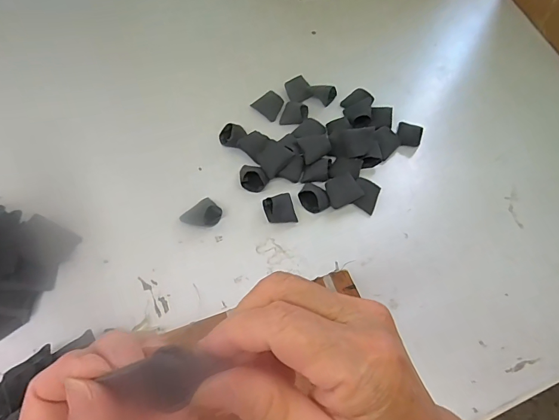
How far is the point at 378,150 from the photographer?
0.507m

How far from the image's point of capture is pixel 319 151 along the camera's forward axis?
48.2cm

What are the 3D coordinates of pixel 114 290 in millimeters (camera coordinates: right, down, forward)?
(-177, 86, 404)

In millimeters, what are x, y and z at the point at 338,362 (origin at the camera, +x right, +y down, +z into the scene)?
(20, 52, 129)

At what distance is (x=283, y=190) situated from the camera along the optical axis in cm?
48.0

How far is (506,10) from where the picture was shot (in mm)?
728

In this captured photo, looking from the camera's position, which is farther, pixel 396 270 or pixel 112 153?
pixel 112 153

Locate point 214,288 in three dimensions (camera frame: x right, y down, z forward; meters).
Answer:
(-0.072, 0.085, 0.413)

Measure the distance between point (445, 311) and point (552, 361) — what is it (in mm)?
119

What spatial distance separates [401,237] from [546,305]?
17.5 cm

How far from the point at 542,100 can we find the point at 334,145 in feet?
1.380

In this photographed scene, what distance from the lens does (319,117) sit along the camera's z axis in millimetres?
574

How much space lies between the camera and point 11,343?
37.4 centimetres

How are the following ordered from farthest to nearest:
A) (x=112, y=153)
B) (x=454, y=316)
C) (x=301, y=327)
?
(x=112, y=153)
(x=454, y=316)
(x=301, y=327)

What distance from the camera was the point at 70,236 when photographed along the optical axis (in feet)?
1.403

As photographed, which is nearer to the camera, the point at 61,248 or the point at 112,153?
the point at 61,248

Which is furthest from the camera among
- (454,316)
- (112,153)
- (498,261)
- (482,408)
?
(112,153)

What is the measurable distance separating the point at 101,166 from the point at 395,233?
1.283 feet

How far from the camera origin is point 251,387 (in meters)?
0.141

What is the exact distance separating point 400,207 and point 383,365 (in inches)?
14.96

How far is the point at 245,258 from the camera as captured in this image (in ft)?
1.424

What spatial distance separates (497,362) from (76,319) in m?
0.438

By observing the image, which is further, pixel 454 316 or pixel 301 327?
pixel 454 316
